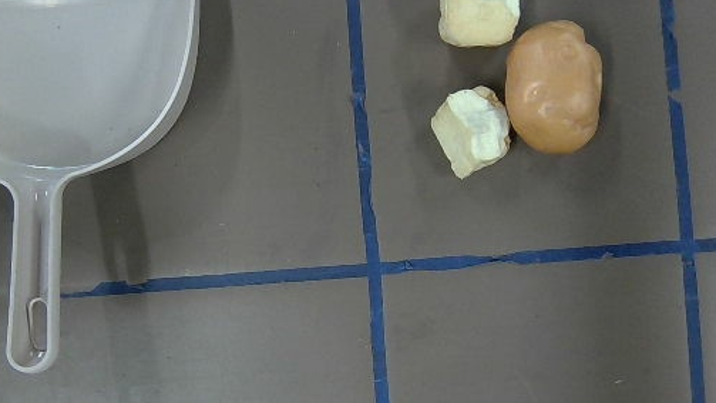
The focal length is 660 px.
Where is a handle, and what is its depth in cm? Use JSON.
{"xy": [32, 342], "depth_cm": 42.8}
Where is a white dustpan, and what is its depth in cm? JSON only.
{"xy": [34, 81], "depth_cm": 50.9}
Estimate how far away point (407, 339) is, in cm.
50.2
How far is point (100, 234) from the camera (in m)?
0.509
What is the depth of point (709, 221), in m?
0.498
